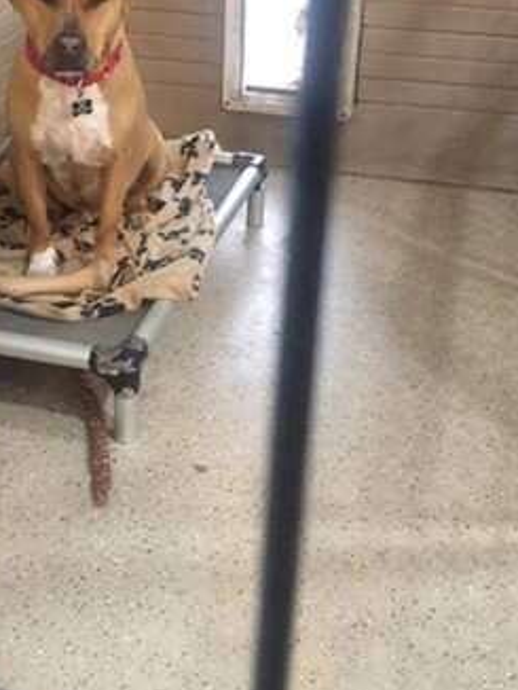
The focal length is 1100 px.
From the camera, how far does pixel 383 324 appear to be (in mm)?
2601

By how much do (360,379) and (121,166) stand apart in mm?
697

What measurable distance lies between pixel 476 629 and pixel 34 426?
930 mm

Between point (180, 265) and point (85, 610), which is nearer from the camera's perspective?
point (85, 610)

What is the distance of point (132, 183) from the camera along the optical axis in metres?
2.55

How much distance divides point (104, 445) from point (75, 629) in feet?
1.44

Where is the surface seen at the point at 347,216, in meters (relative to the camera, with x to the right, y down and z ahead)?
(0.25, -0.36, 3.13)

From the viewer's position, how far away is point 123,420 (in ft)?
6.97

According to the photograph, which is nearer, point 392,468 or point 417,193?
point 392,468

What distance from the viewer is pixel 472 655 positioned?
5.71 ft

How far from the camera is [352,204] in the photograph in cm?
320

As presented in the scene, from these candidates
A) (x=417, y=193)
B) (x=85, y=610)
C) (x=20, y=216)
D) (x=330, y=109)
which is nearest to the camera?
(x=330, y=109)

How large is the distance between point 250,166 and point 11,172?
2.14 ft

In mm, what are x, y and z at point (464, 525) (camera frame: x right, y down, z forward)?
(364, 322, 2000)

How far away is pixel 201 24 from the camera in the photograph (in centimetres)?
324

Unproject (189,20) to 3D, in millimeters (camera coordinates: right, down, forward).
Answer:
(-207, -964, 3234)

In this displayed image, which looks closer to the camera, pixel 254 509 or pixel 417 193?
pixel 254 509

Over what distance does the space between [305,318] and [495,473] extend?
1795 millimetres

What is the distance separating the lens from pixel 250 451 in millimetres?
2162

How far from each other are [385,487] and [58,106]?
3.37 feet

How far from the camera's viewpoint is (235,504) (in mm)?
2018

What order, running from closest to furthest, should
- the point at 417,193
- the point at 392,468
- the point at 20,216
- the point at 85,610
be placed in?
the point at 85,610
the point at 392,468
the point at 20,216
the point at 417,193

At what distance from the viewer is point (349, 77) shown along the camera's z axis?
10.3 ft
